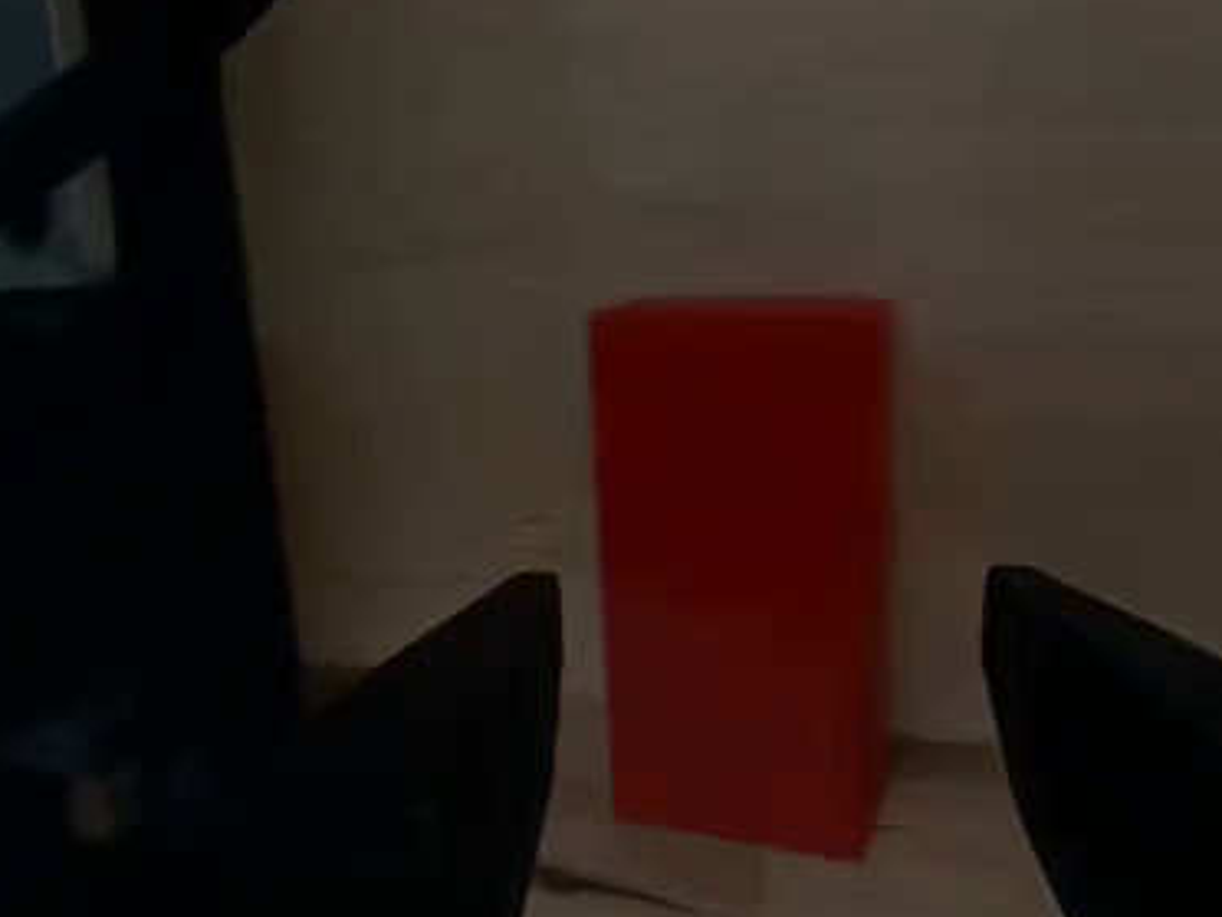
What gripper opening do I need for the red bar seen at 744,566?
1.3 inches

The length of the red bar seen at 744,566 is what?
2.5 inches or so.

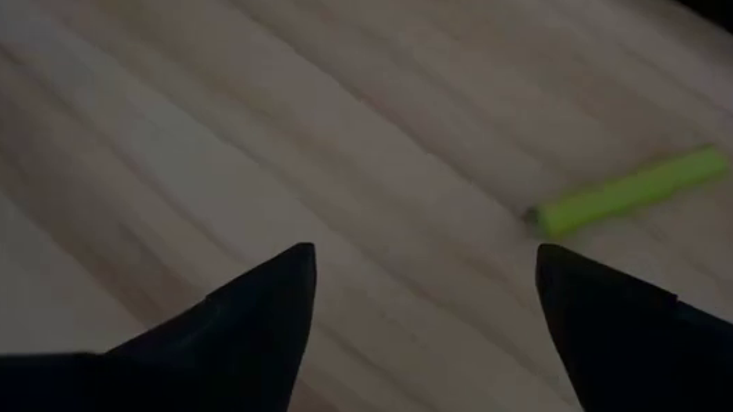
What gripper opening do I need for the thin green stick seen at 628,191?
0.6 inches

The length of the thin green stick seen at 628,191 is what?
3.6 inches or so.

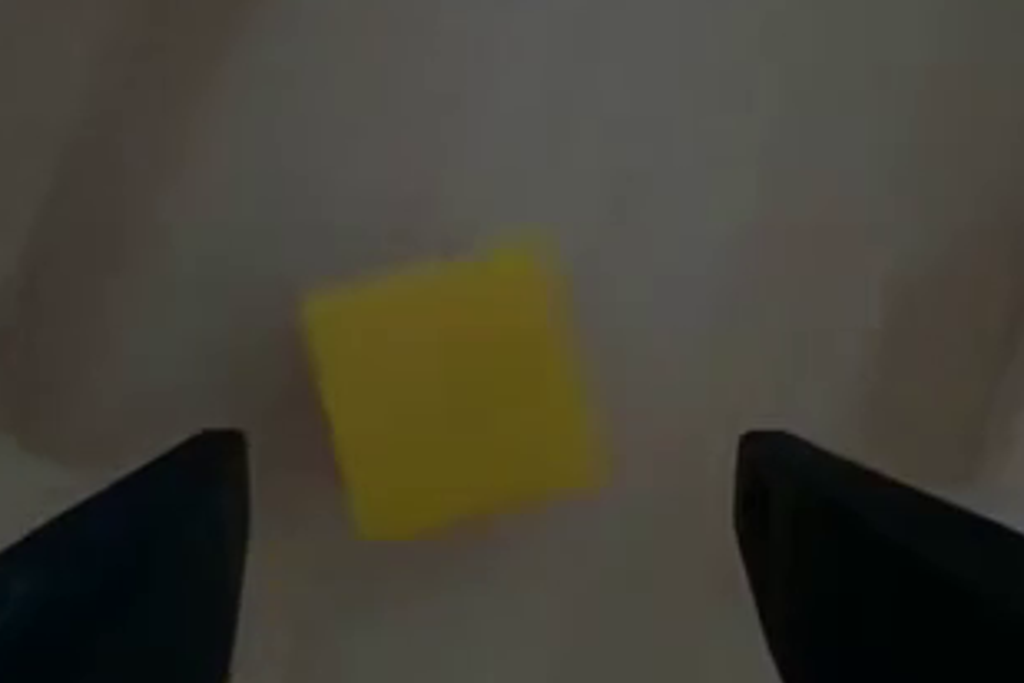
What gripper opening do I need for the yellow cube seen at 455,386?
1.2 inches

